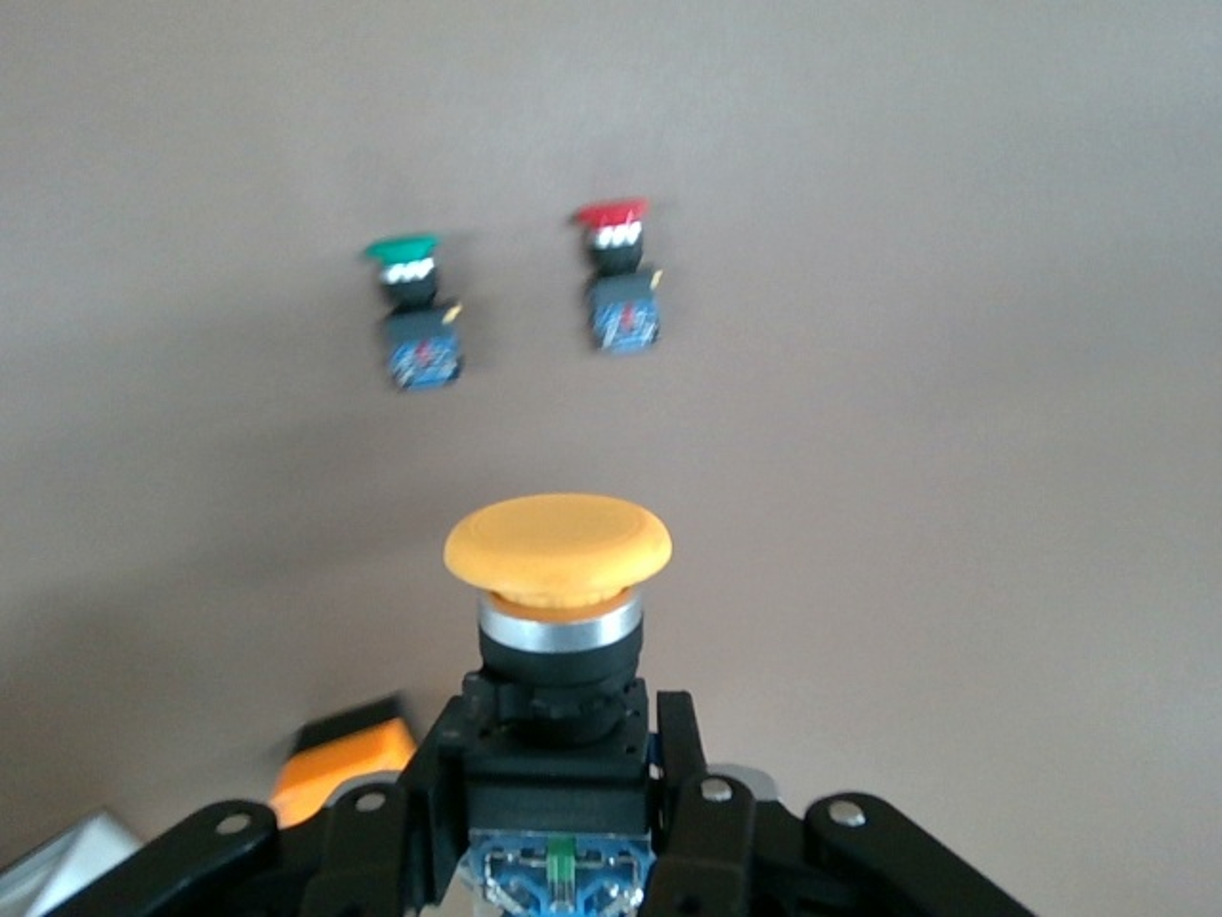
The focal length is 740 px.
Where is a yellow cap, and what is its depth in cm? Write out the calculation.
Pixel: (548, 549)
Edge pixels: (445, 551), (671, 551)
Size in the image = 671 - 445 = 226 px
Physical size ≈ 3.9 cm
Distance from the camera = focal length * physical size / size in the image = 740 * 3.9 / 226 = 12.8 cm
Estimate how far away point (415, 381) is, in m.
0.40
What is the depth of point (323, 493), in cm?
43.8
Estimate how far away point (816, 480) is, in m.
0.49
